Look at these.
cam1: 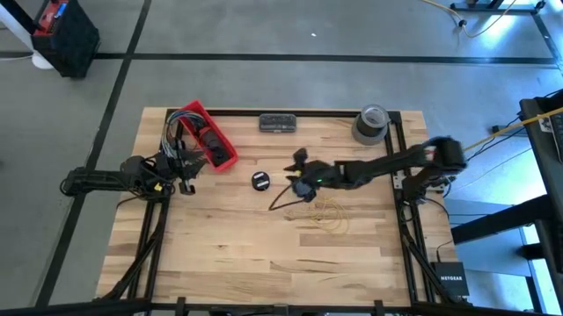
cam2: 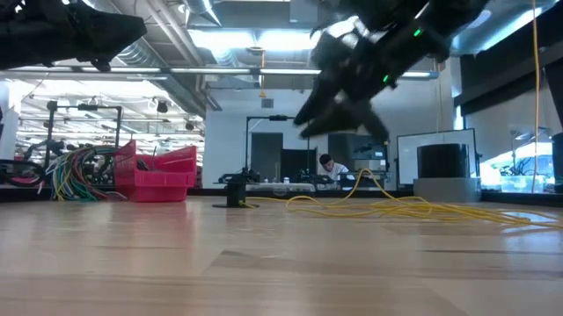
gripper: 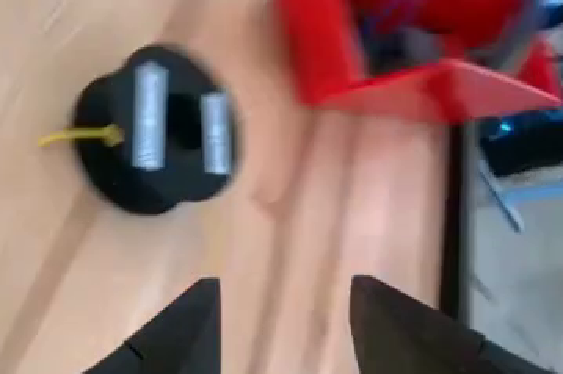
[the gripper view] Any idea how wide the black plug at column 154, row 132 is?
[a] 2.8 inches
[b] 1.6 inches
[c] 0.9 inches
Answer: [a]
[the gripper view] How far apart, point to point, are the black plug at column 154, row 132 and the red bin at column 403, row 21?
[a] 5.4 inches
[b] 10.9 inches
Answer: [b]
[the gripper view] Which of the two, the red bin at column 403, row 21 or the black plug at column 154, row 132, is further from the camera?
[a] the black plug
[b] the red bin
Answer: [b]
